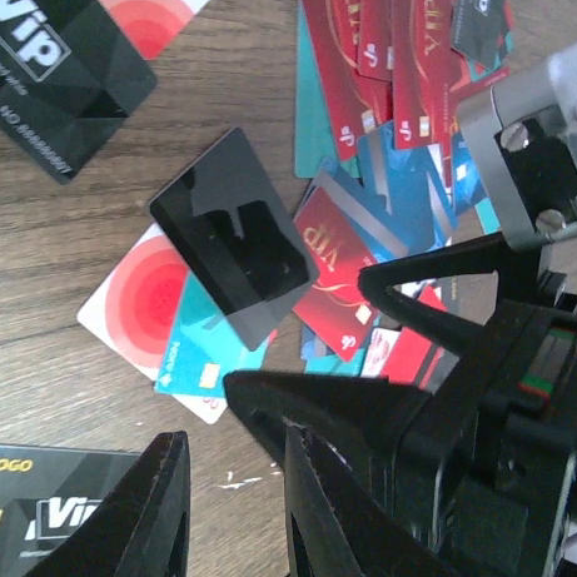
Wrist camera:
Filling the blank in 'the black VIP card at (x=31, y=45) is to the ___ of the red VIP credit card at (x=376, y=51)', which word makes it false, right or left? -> Right
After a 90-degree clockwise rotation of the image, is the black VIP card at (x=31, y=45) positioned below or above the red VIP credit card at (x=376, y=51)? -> Above
